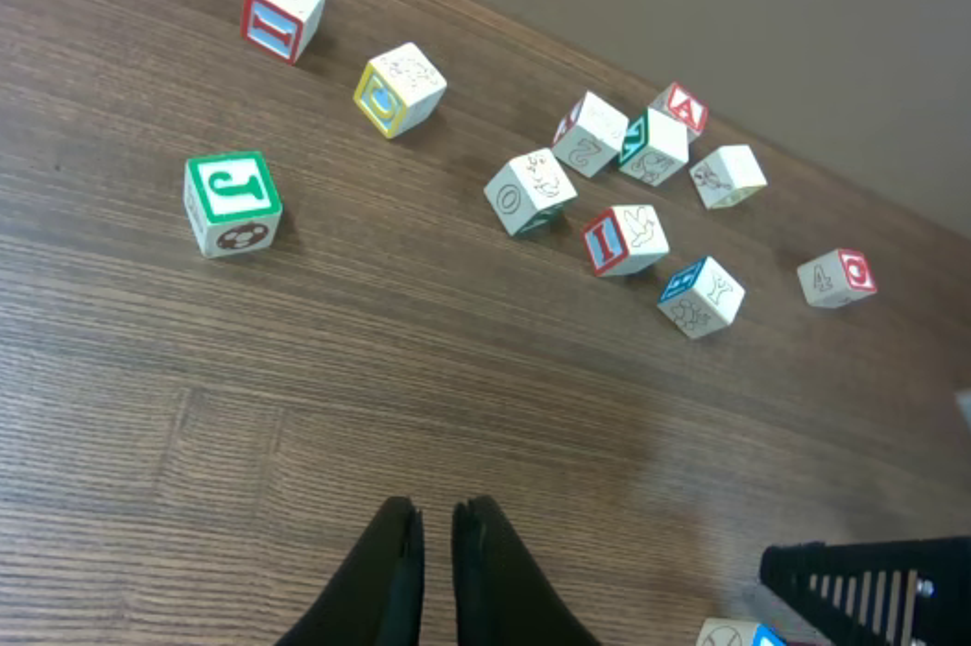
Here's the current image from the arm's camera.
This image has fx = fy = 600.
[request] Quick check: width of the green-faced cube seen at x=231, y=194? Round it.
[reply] 4 cm
